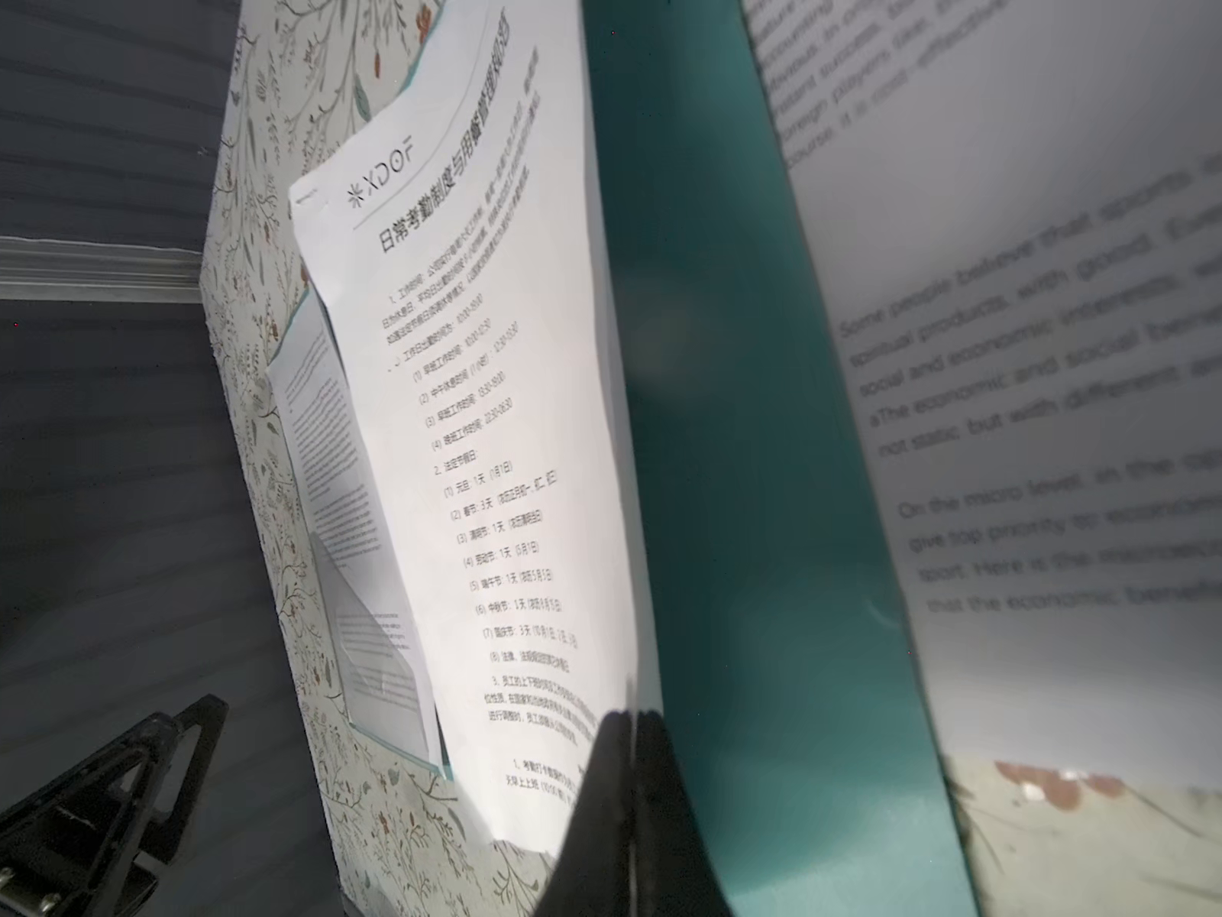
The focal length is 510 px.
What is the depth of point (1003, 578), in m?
0.097
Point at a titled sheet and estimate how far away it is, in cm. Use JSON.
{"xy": [373, 632], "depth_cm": 36.4}
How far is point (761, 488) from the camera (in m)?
0.129
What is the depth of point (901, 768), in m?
0.115
